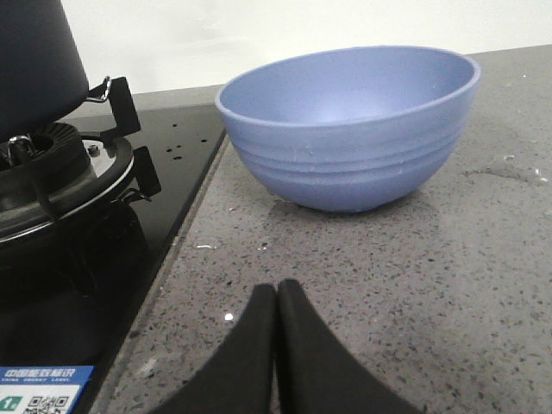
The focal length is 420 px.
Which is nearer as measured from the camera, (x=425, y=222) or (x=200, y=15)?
(x=425, y=222)

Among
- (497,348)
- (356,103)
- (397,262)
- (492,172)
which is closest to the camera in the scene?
(497,348)

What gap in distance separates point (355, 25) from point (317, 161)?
398mm

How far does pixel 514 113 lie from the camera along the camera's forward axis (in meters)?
0.35

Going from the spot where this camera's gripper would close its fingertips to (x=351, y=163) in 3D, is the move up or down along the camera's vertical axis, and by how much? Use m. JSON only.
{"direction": "up", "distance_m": 0.048}

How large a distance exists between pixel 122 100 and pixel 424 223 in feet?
0.90

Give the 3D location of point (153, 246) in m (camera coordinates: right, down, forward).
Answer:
(-0.073, 0.028, 0.247)

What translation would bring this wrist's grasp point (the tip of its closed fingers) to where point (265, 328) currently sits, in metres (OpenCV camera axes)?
(-0.004, -0.005, -0.030)

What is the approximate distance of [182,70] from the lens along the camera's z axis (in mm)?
561

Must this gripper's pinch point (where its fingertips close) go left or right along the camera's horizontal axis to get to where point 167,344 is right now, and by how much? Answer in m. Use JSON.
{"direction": "left", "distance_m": 0.050}

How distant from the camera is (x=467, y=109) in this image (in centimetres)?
20.9

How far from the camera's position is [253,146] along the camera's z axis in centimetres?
21.5

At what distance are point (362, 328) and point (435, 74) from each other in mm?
182

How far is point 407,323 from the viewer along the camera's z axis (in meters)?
0.18

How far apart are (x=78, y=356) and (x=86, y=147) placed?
0.779 feet

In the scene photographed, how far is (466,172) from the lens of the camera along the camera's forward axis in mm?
279

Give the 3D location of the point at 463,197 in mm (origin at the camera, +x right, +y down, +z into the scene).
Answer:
(111, -1, 256)

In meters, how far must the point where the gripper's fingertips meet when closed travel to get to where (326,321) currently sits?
0.08

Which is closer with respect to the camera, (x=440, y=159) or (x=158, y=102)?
(x=440, y=159)

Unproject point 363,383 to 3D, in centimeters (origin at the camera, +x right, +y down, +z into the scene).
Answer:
(1.3, 3.0, 6.8)

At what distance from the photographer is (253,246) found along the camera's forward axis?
0.796 feet

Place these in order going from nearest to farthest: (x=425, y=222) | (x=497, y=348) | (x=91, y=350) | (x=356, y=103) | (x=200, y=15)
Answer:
(x=497, y=348), (x=91, y=350), (x=425, y=222), (x=356, y=103), (x=200, y=15)

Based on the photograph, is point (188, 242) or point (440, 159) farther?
point (188, 242)

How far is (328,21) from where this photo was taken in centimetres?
53.1

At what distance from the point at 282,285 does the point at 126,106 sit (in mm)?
318

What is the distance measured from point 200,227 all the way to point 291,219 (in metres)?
0.06

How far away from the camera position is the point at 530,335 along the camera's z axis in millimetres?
167
